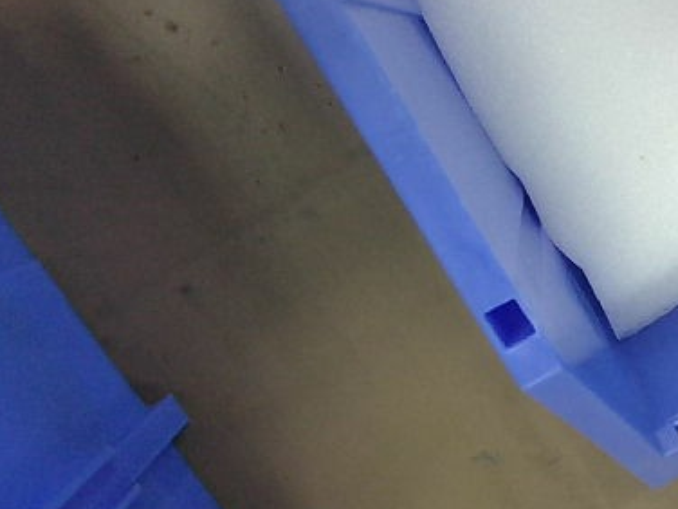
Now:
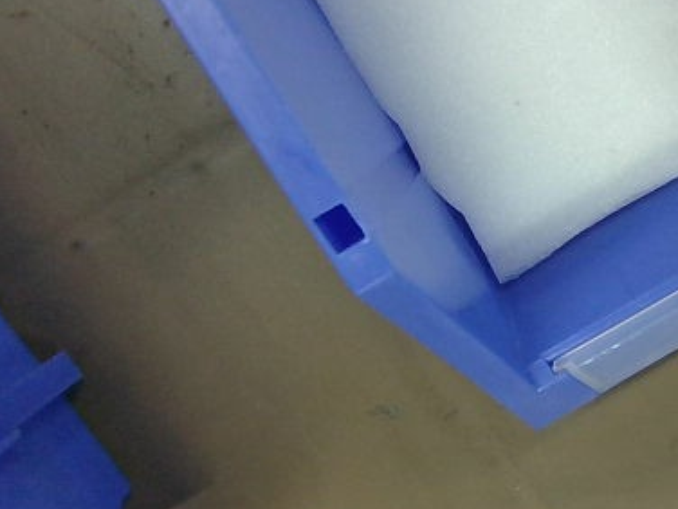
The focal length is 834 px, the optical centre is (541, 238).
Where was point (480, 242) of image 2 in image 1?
[599, 298]
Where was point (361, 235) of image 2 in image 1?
[532, 330]
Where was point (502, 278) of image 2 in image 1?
[620, 334]
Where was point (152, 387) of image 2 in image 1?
[257, 430]
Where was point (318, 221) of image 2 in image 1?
[488, 316]
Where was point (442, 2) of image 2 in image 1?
[568, 54]
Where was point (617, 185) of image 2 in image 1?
out of view
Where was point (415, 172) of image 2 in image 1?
[538, 228]
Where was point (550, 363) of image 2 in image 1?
[677, 428]
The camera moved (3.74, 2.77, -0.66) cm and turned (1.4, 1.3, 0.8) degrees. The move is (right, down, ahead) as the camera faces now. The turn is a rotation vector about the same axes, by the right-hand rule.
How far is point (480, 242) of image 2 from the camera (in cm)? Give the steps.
In image 1: (599, 298)
Lens distortion: small
With the camera's turn undone = (599, 298) rotated by (-1.4, -1.3, -0.8) degrees = (581, 318)
Shift in x = 581 - 480 = 101 px
Pixels from centre = 581 - 541 = 40 px
Depth = (focal length * move right - pixels from centre * move ahead) / shift = (834 * 3.74 - 40 * (-0.66)) / 101 = (3119.16 - (-26.4)) / 101 = 3145.56 / 101 = 31.1 cm
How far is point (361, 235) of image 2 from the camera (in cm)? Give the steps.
In image 1: (532, 330)
Lens distortion: small
With the camera's turn undone = (532, 330) rotated by (-1.4, -1.3, -0.8) degrees = (514, 351)
Shift in x = 514 - 361 = 153 px
Pixels from centre = 514 - 541 = -27 px
Depth = (focal length * move right - pixels from centre * move ahead) / shift = (834 * 3.74 - (-27) * (-0.66)) / 153 = (3119.16 - 17.82) / 153 = 3101.34 / 153 = 20.3 cm
